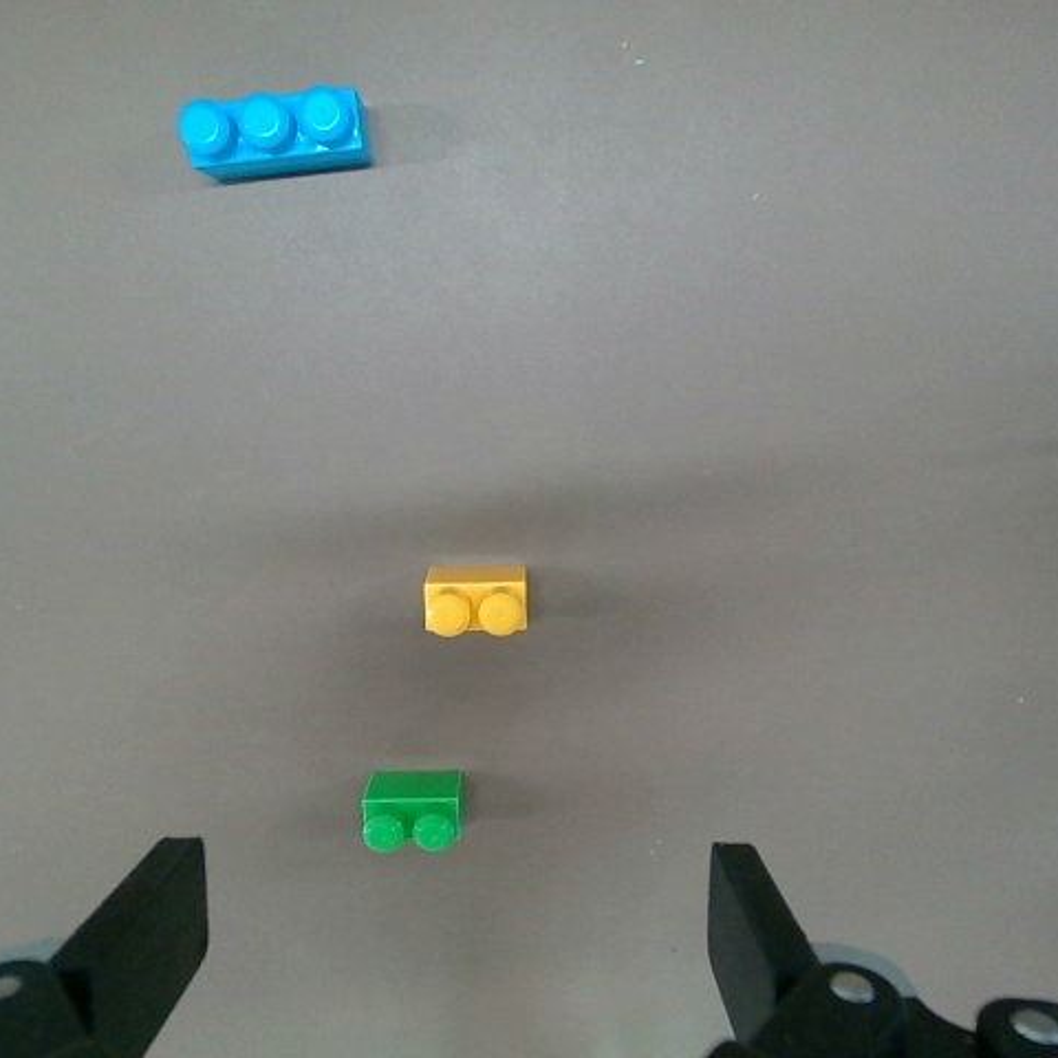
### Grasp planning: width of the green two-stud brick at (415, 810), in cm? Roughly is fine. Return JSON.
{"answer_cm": 5}

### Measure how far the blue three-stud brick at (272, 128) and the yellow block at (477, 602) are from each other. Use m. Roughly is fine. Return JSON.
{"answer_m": 0.28}

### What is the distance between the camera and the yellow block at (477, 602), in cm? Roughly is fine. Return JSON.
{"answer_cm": 52}

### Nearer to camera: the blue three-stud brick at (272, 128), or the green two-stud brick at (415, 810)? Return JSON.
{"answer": "blue three-stud brick"}

